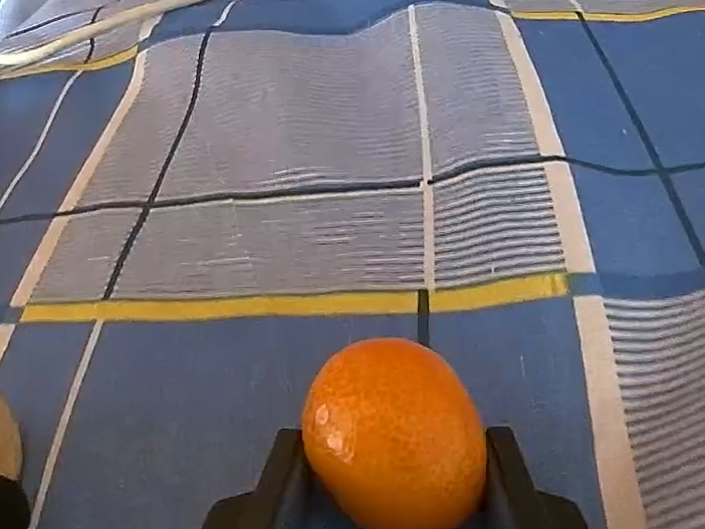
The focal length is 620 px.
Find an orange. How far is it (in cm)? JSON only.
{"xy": [392, 430], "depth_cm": 10.1}
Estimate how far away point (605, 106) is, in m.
0.203
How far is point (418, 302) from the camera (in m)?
0.156
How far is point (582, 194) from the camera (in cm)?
17.1
